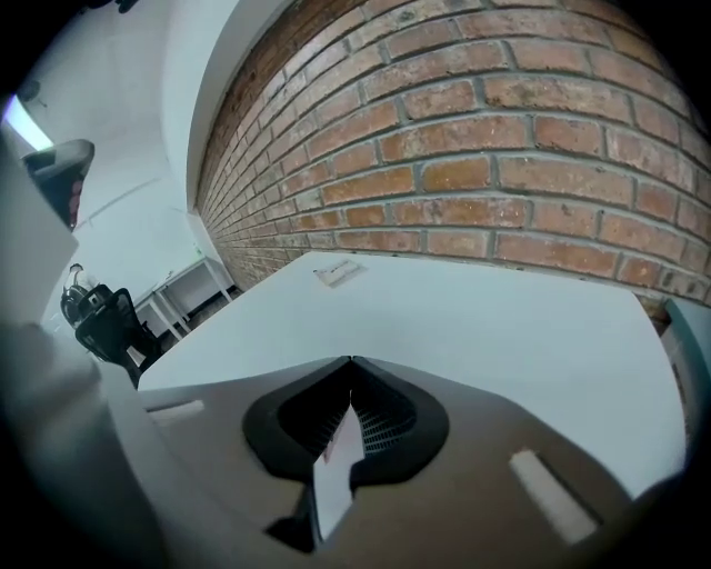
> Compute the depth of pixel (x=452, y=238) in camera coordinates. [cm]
~25.9 cm
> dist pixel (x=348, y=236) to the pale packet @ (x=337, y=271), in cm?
~10.9 cm
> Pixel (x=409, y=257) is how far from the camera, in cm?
~33.2 cm
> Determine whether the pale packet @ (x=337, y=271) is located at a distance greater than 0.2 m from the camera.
Yes
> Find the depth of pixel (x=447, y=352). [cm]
~15.5 cm
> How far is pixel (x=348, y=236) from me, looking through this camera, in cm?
~40.1 cm
